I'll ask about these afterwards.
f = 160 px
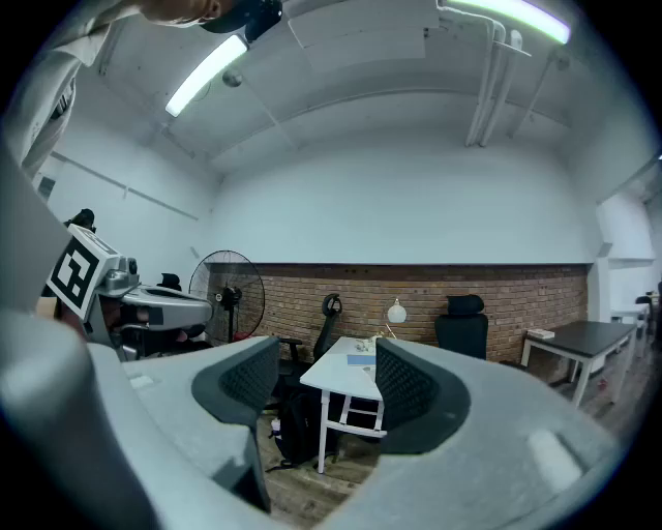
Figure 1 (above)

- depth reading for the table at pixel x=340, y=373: 71.0 cm
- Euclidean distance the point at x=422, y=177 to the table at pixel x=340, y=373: 173.4 cm
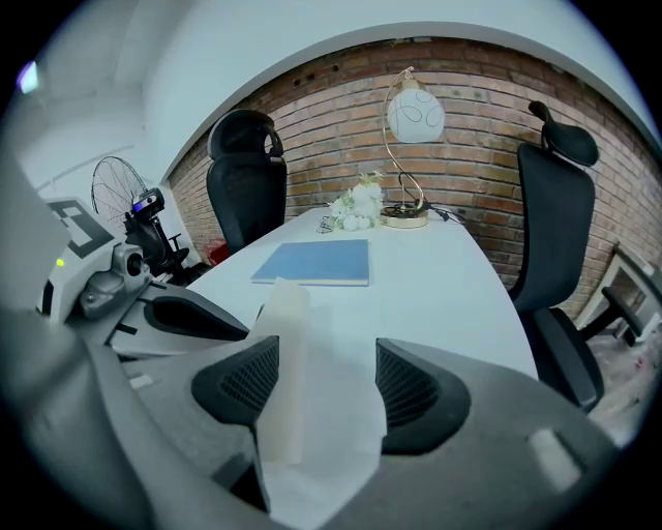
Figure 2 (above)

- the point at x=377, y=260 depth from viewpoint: 28.1 cm
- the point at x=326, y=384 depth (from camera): 12.1 cm
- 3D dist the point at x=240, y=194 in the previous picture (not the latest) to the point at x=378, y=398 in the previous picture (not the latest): 276.8 cm
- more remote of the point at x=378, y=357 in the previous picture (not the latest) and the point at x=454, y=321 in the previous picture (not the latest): the point at x=454, y=321 in the previous picture (not the latest)
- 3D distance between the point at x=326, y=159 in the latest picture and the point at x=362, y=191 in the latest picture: 40.4 cm
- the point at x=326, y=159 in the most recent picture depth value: 64.0 cm
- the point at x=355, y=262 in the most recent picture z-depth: 26.7 cm
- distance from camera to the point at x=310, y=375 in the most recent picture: 13.1 cm
